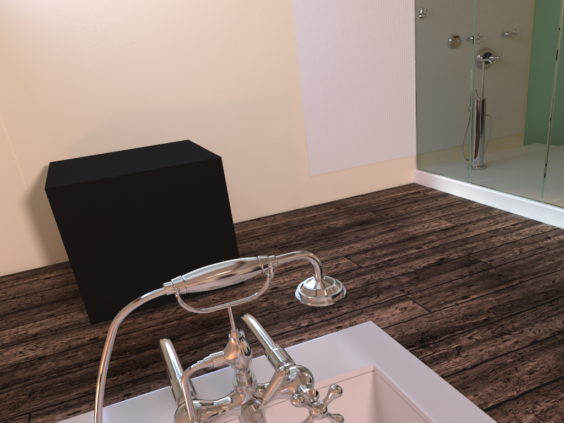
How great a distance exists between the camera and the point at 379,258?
119 inches

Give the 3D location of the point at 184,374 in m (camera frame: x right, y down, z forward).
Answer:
(-0.13, 0.19, 0.65)

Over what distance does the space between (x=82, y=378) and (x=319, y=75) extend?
2.77m

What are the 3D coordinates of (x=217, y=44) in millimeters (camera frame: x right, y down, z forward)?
(-461, -1330, 3476)

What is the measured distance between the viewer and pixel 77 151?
3.33 m

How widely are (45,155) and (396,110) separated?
9.10 feet

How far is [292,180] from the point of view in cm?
402

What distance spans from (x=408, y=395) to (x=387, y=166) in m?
3.63

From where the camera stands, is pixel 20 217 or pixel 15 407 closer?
pixel 15 407

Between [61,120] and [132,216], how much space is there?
1.21 meters

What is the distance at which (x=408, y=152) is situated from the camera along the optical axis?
14.4 feet

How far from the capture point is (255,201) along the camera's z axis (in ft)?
13.0

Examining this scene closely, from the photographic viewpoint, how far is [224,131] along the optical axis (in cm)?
368

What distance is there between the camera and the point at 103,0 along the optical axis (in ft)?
10.3

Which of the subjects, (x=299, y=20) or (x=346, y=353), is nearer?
(x=346, y=353)

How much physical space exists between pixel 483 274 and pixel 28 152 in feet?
9.61

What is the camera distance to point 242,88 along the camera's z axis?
3.63 metres

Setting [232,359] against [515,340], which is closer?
[232,359]

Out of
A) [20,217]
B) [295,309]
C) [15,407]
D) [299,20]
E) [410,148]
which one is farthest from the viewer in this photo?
[410,148]

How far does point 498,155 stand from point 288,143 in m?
1.56

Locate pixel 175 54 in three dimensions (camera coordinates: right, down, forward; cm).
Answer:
(-74, -122, 339)

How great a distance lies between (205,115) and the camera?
3.59m

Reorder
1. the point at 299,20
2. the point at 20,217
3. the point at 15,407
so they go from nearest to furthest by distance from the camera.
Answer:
the point at 15,407, the point at 20,217, the point at 299,20
